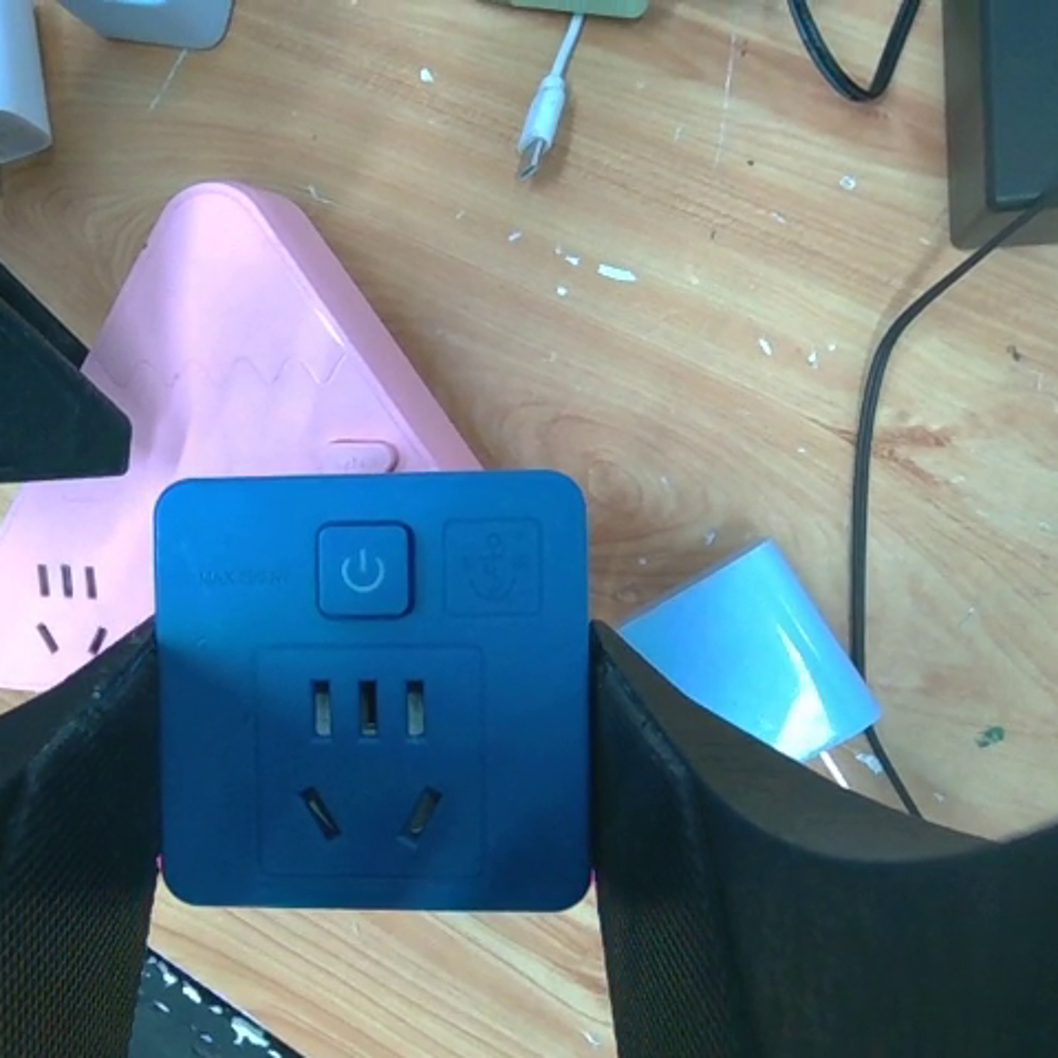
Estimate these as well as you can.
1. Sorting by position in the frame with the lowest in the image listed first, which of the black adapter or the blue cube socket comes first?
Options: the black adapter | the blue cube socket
the blue cube socket
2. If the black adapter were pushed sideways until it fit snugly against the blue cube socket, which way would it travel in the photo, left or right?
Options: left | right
left
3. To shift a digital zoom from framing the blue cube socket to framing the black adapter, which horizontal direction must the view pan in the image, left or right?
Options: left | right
right
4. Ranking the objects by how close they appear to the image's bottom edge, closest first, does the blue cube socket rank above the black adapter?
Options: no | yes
yes
